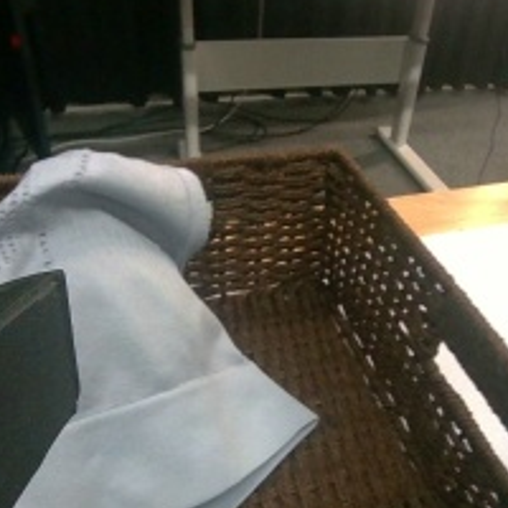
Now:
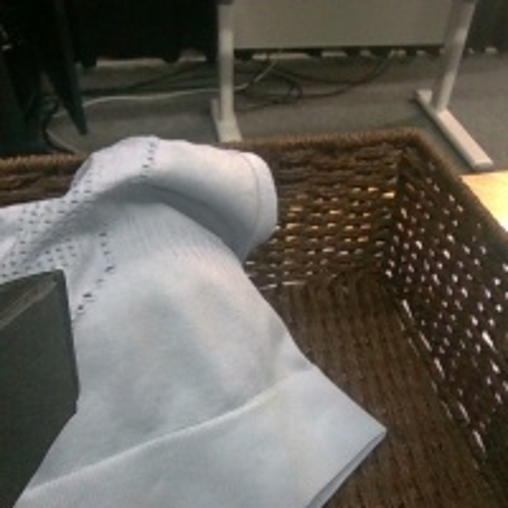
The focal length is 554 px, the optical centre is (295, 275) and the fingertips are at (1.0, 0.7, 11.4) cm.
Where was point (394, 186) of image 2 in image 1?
[323, 199]
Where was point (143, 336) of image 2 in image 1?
[79, 323]
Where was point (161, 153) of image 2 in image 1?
[93, 163]
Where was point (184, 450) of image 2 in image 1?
[118, 427]
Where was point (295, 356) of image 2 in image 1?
[232, 352]
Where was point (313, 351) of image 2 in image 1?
[253, 352]
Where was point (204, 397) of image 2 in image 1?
[137, 379]
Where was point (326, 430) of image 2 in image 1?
[260, 417]
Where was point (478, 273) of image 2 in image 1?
[392, 268]
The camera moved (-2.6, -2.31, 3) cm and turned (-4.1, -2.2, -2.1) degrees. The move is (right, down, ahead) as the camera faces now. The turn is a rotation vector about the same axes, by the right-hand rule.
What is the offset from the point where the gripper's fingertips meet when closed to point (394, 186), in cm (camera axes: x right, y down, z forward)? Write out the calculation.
Match in image 1: (323, 199)
Lens distortion: small
Corrected for the turn = (323, 199) rotated by (4.1, 2.2, 2.1) degrees = (348, 159)
Parallax in x = 348 - 394 = -46 px
Pixels from centre = 348 - 295 = 53 px
Depth = (focal length * move right - pixels from centre * move ahead) / parallax = (554 * (-2.6) - 53 * 3) / (-46) = (-1440.4 - 159) / (-46) = -1599.4 / (-46) = 34.8 cm
Right of the camera = (x - centre x) * depth / focal length = (394 - 295) * 34.8 / 554 = 6.2 cm
Down from the camera = (y - centre y) * depth / focal length = (186 - 275) * 34.8 / 554 = -5.6 cm
Offset = (right, down, depth) - fingertips = (6.2, -5.6, 34.8) - (1.0, 0.7, 11.4) = (5.2, -6.3, 23.4) cm
Between the fingers? no
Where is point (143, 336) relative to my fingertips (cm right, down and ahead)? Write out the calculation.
Match in image 1: (79, 323)
Lens distortion: small
Corrected for the turn = (79, 323) rotated by (4.1, 2.2, 2.1) degrees = (103, 275)
Parallax in y = 275 - 336 = -61 px
Pixels from centre = 275 - 275 = 0 px
Depth = (focal length * move down - pixels from centre * move ahead) / parallax = (554 * (-2.31) - 0 * 3) / (-61) = (-1279.74 - 0) / (-61) = -1279.74 / (-61) = 21.0 cm
Right of the camera = (x - centre x) * depth / focal length = (143 - 295) * 21.0 / 554 = -5.8 cm
Down from the camera = (y - centre y) * depth / focal length = (336 - 275) * 21.0 / 554 = 2.3 cm
Offset = (right, down, depth) - fingertips = (-5.8, 2.3, 21.0) - (1.0, 0.7, 11.4) = (-6.8, 1.6, 9.6) cm
Between the fingers? no
